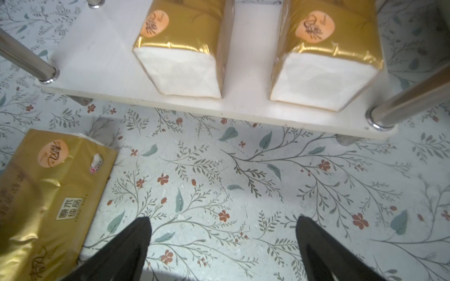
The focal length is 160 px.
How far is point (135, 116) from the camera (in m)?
0.287
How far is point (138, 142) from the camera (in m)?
0.270
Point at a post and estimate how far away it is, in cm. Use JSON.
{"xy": [38, 65], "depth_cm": 22.2}
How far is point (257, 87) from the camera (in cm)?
21.3
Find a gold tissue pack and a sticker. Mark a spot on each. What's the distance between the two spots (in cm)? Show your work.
Gold tissue pack: at (181, 44), depth ≈ 14.4 cm
Sticker: at (316, 27), depth ≈ 13.3 cm
Gap across the image ≈ 11.7 cm
Depth gap = 14.4 − 13.3 = 1.1 cm
Total distance = √(gap across the image² + depth gap²) = √(11.7² + 1.1²) = 11.8 cm
